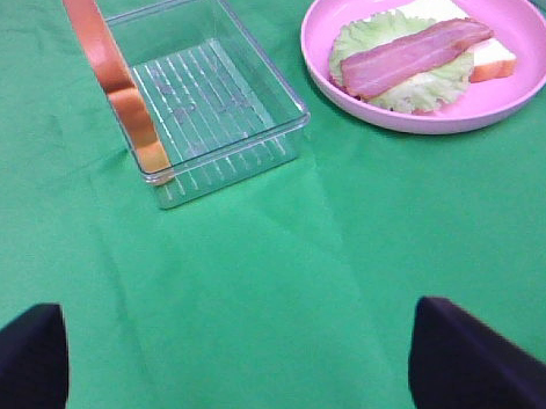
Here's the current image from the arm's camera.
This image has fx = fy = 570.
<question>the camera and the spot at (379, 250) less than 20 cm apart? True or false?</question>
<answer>False.</answer>
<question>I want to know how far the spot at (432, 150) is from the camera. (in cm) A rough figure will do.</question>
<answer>46</answer>
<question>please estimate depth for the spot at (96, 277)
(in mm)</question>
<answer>400</answer>
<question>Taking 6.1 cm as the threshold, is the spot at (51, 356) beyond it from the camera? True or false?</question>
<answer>True.</answer>
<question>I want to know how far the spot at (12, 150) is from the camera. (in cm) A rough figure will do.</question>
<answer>47</answer>
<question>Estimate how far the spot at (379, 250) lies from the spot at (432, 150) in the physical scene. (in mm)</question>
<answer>106</answer>
